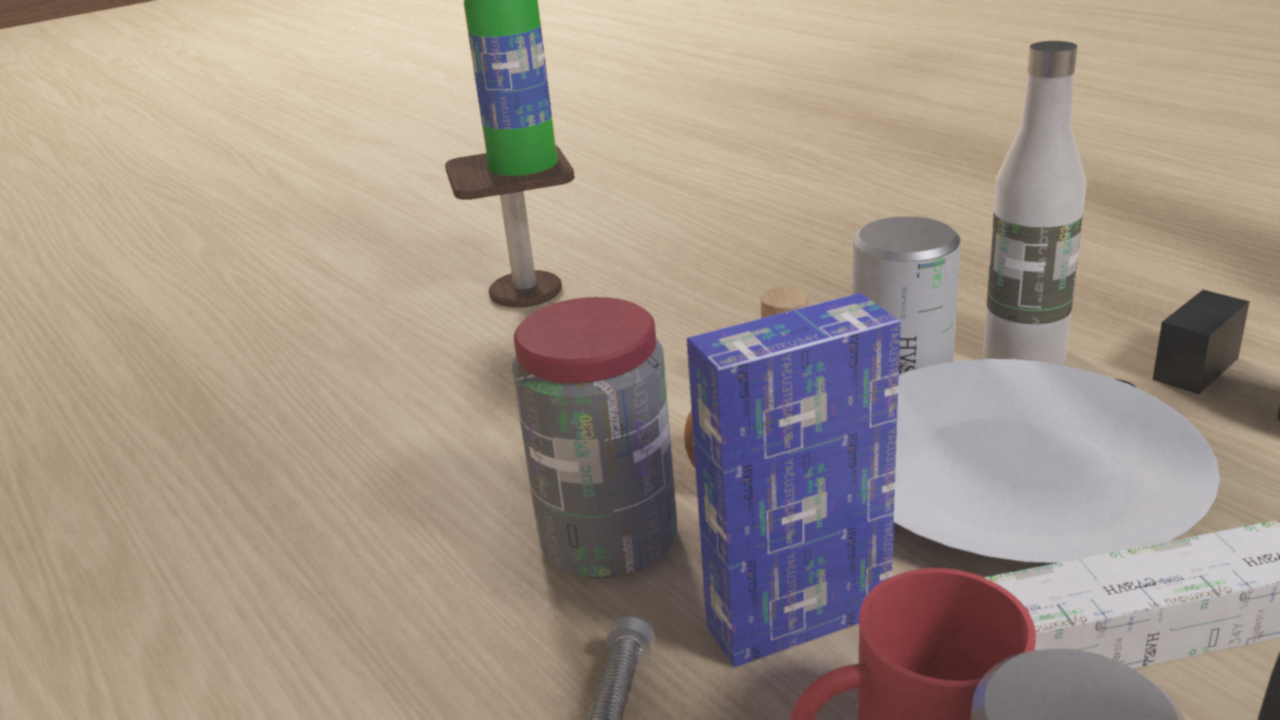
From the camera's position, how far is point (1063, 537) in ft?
2.120

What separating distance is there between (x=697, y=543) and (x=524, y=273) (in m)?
0.396

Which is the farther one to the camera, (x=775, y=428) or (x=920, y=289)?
(x=920, y=289)

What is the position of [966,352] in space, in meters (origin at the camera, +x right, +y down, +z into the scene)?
(0.250, -0.006, 0.856)

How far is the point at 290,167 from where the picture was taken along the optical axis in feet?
4.609

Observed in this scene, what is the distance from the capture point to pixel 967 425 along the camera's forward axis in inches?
29.94

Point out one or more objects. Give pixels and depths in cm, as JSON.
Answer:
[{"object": "bolt", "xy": [621, 666], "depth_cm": 56.7}]

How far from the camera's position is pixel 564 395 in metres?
0.593

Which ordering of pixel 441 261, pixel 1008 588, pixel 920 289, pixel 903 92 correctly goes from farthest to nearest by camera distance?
pixel 903 92, pixel 441 261, pixel 920 289, pixel 1008 588

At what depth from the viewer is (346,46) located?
2005mm

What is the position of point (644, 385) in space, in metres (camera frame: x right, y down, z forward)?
(0.002, 0.014, 0.604)

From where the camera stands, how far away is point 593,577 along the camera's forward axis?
2.154 feet

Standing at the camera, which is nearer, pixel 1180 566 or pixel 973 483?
pixel 1180 566

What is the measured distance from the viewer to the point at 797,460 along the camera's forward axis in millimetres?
539

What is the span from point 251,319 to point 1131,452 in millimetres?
738

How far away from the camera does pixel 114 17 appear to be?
2465 mm

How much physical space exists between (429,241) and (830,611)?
688 mm

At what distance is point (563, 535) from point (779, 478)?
0.158m
